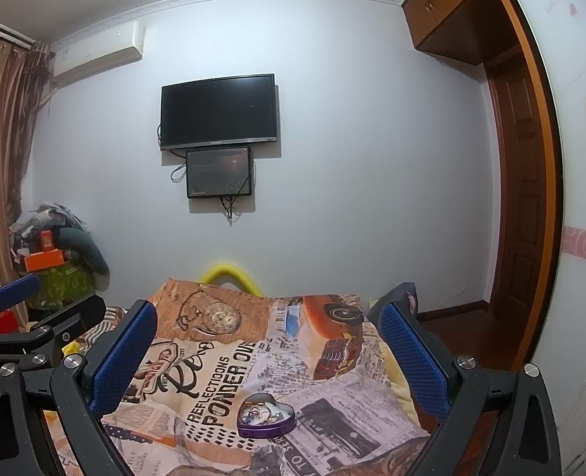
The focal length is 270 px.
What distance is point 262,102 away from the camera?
4.884 ft

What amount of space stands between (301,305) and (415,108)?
155.0 cm

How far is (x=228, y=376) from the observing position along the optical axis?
538 millimetres

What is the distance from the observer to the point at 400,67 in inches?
61.40

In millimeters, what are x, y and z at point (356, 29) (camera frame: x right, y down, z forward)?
(507, -1493, 1493)

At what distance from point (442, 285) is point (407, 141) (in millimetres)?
1092

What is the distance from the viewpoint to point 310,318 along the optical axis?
3.048 feet

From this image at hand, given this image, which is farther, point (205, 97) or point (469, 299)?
point (469, 299)

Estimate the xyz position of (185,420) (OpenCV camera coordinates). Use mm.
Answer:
(-189, 341, 389)

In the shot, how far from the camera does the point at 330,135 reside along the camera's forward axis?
5.296ft

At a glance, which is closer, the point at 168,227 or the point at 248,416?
the point at 248,416

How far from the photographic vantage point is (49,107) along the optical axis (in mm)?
1387

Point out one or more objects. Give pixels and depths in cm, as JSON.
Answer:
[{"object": "newsprint-patterned blanket", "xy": [231, 359], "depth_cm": 59.2}, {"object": "purple heart-shaped tin", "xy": [267, 415], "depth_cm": 40.4}]

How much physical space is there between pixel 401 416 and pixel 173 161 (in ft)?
5.704

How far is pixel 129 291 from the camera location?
168.7 cm

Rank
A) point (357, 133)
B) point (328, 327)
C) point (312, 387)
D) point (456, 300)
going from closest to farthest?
1. point (312, 387)
2. point (328, 327)
3. point (357, 133)
4. point (456, 300)

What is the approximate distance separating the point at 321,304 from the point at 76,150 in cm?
201.7

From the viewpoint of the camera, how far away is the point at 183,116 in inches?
57.59
